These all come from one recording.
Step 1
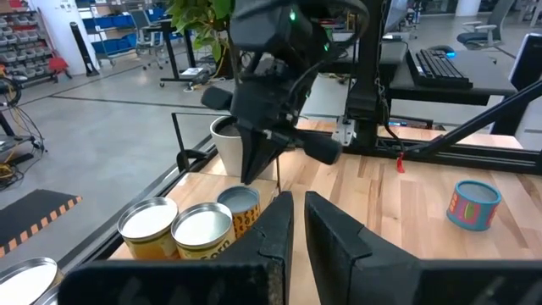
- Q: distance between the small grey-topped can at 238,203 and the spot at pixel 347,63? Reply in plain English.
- It's about 0.761 meters.
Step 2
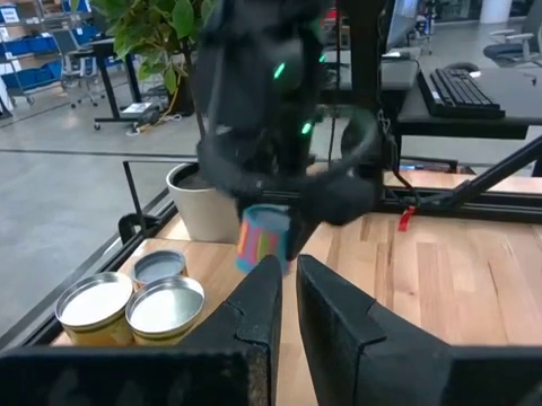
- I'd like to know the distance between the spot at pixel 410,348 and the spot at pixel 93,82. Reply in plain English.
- About 6.540 meters apart.
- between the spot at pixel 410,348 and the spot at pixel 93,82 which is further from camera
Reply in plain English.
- The spot at pixel 93,82, by depth.
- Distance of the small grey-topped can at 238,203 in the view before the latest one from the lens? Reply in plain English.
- 0.401 meters from the camera.
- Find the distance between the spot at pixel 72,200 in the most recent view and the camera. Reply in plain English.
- Approximately 2.855 meters.
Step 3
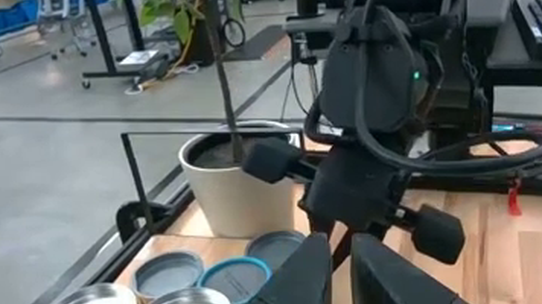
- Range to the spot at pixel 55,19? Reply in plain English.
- 5.992 meters, roughly.
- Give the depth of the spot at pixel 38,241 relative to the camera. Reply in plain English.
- 2.437 meters or so.
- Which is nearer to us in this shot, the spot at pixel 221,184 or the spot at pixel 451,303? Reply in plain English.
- That's the spot at pixel 451,303.
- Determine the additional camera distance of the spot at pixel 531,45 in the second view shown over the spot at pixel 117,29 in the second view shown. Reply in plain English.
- About 4.301 meters.
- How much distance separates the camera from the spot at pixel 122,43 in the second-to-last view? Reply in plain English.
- The depth is 0.435 meters.
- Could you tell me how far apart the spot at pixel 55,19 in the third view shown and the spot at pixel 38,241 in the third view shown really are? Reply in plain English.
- Approximately 4.320 meters.
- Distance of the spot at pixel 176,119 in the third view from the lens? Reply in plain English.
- It's 3.709 meters away.
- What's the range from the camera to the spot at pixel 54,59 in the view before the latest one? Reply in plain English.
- About 5.485 meters from the camera.
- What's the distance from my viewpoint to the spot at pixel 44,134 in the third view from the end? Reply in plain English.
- The camera is 3.192 meters from the spot at pixel 44,134 in the third view from the end.
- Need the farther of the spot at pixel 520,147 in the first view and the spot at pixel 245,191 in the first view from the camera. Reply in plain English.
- The spot at pixel 520,147 in the first view lies farther out.
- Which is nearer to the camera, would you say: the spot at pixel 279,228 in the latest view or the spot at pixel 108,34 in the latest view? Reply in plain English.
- The spot at pixel 279,228 in the latest view sits closer.
